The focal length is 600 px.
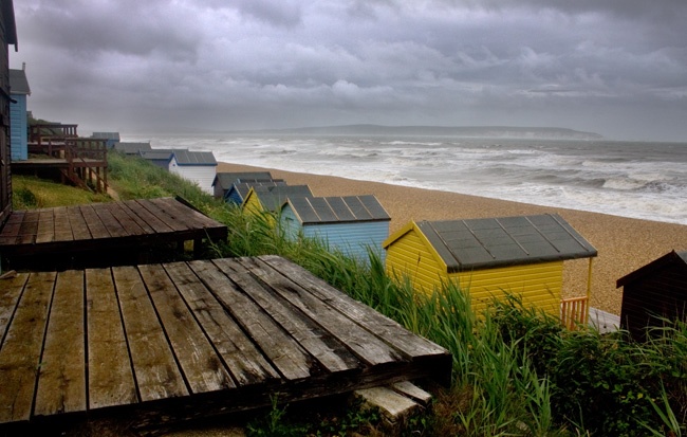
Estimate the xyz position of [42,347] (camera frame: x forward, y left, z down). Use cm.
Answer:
(314, 157, 67)

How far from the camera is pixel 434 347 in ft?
10.9

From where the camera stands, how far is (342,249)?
14484 mm

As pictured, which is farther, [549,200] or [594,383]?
[549,200]

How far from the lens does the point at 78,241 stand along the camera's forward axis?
21.3 ft

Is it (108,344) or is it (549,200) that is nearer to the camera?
(108,344)

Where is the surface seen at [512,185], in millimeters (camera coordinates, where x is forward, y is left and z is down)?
(50312, -14085, -2737)

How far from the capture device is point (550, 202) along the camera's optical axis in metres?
39.2

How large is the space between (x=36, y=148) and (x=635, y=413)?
73.8 feet

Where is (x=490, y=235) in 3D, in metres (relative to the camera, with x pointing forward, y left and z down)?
(10.86, -2.66, 0.30)

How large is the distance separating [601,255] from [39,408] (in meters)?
23.6

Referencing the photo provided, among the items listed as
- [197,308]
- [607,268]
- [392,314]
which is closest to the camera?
[197,308]

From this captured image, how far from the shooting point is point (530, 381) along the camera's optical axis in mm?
4078

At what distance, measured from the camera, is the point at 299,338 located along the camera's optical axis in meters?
3.38

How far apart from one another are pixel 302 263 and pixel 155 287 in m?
2.20

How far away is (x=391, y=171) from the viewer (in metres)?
63.8

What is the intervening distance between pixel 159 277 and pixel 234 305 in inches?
41.8

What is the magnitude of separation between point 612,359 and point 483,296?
15.6 feet

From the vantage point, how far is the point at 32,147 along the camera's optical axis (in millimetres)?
22234

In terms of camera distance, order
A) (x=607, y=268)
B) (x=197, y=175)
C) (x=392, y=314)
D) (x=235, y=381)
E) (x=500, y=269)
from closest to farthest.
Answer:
1. (x=235, y=381)
2. (x=392, y=314)
3. (x=500, y=269)
4. (x=607, y=268)
5. (x=197, y=175)

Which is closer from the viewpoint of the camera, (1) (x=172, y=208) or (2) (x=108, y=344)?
(2) (x=108, y=344)

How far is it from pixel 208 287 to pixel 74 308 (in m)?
0.95

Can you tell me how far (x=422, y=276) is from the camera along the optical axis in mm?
10906
